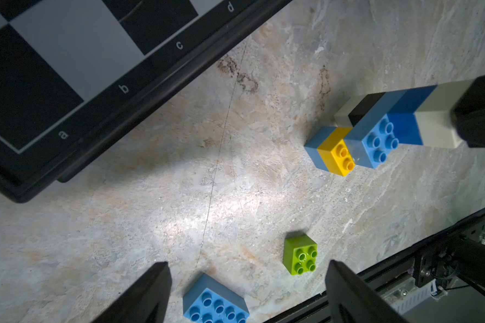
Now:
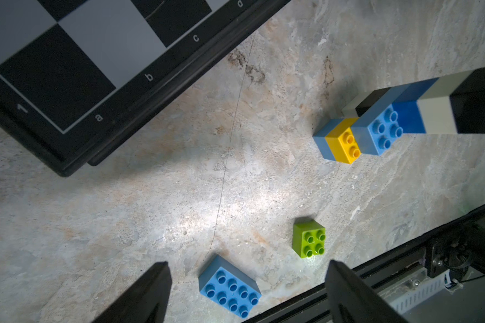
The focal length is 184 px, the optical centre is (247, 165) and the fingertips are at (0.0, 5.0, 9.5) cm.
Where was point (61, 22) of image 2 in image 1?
[13, 22]
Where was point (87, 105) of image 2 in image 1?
[48, 120]
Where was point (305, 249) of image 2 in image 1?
[295, 267]
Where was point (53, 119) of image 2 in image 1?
[6, 137]
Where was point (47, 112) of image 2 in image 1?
out of view
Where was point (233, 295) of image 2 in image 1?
[219, 317]
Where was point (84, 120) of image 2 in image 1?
[45, 138]
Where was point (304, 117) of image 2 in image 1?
[298, 129]
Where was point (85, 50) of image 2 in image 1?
[45, 56]
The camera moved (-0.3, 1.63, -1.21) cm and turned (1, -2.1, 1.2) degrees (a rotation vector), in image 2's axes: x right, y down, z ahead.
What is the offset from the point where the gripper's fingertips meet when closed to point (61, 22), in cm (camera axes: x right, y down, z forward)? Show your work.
Match in image 1: (13, 22)
Lens distortion: small
Corrected for the turn = (13, 22) rotated by (-1, 2.1, -1.2) degrees = (30, 38)
Parallax in x = 30 − 61 = -31 px
Pixels from centre = 30 − 247 = -217 px
Depth = (focal length × move right − pixels from centre × move ahead) ÷ parallax = (184 × (-0.3) − (-217) × (-1.21)) ÷ (-31) = (-55.2 − 262.57) ÷ (-31) = -317.77 ÷ (-31) = 10.3 cm
Right of the camera ≈ -10.4 cm
Down from the camera ≈ -7.6 cm
From the fingertips = (right, down, depth) − fingertips = (-10.4, -7.6, 10.3) − (0.0, 5.0, 9.5) = (-10.4, -12.6, 0.8) cm
Is that point where the fingertips would close? no
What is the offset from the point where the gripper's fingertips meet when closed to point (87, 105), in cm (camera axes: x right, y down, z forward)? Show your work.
Match in image 1: (48, 120)
Lens distortion: small
Corrected for the turn = (48, 120) rotated by (-1, 2.1, -1.2) degrees = (62, 129)
Parallax in x = 62 − 87 = -25 px
Pixels from centre = 62 − 247 = -185 px
Depth = (focal length × move right − pixels from centre × move ahead) ÷ parallax = (184 × (-0.3) − (-185) × (-1.21)) ÷ (-25) = (-55.2 − 223.85) ÷ (-25) = -279.05 ÷ (-25) = 11.2 cm
Right of the camera ≈ -9.7 cm
Down from the camera ≈ -3.5 cm
From the fingertips = (right, down, depth) − fingertips = (-9.7, -3.5, 11.2) − (0.0, 5.0, 9.5) = (-9.7, -8.5, 1.7) cm
Is that point where the fingertips would close? no
